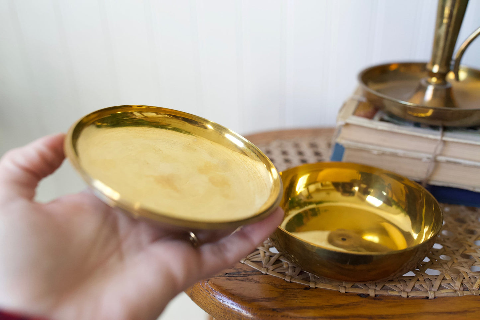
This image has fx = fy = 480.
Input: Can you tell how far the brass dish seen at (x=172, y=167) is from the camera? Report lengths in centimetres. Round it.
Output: In this image, the depth of the brass dish seen at (x=172, y=167) is roughly 26 centimetres.
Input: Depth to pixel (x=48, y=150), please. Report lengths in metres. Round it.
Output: The estimated depth of pixel (x=48, y=150) from the camera is 0.26 metres.
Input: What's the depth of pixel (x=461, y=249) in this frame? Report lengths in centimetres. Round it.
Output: Looking through the camera, pixel (x=461, y=249) is about 31 centimetres away.
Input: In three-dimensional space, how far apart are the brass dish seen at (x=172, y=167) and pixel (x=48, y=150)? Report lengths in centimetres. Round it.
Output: The real-world distance between the brass dish seen at (x=172, y=167) and pixel (x=48, y=150) is approximately 7 centimetres.
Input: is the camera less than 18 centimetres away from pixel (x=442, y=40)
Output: Nope.
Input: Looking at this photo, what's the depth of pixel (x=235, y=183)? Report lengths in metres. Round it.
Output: From the viewpoint of this photo, pixel (x=235, y=183) is 0.26 metres away.
